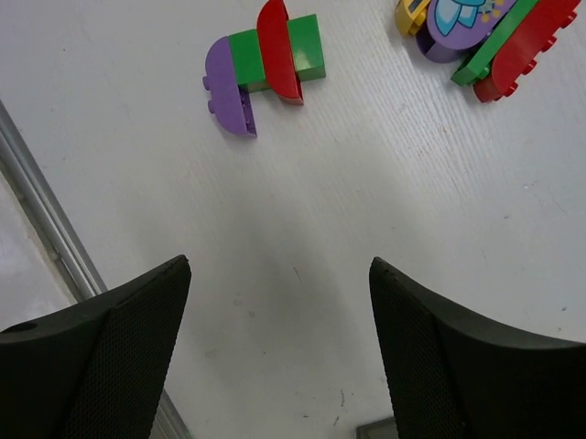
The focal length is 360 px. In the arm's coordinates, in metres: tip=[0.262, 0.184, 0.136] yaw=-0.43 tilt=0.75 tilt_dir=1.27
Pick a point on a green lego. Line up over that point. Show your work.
Green lego: at (474, 69)
Spot straight below the gripper: (305, 222)
Error right in the image ≈ 0.104 m
Error up in the image ≈ 0.102 m
Image right, in the arm's axes = (cos(yaw), sin(yaw)) = (cos(-0.43), sin(-0.43)) = (0.909, -0.417)
Image up, in the arm's axes = (-sin(yaw), cos(yaw)) = (0.417, 0.909)
Move = error right × image right + error up × image up = 0.104 × (0.909, -0.417) + 0.102 × (0.417, 0.909) = (0.137, 0.049) m
Goal = tip + move = (0.262, 0.184) + (0.137, 0.049) = (0.399, 0.233) m
Length of the move = √(0.137² + 0.049²) = 0.145 m
Lined up before the move (within 0.02 m)? 0.145 ≥ 0.02, so no
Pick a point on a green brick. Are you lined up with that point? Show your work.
Green brick: at (304, 31)
Spot straight below the gripper: (305, 222)
Error right in the image ≈ 0.001 m
Error up in the image ≈ 0.126 m
Image right, in the arm's axes = (cos(yaw), sin(yaw)) = (cos(-0.43), sin(-0.43)) = (0.909, -0.417)
Image up, in the arm's axes = (-sin(yaw), cos(yaw)) = (0.417, 0.909)
Move = error right × image right + error up × image up = 0.001 × (0.909, -0.417) + 0.126 × (0.417, 0.909) = (0.053, 0.114) m
Goal = tip + move = (0.262, 0.184) + (0.053, 0.114) = (0.315, 0.298) m
Length of the move = √(0.053² + 0.114²) = 0.126 m
Lined up (within 0.02 m)? 0.126 ≥ 0.02, so no
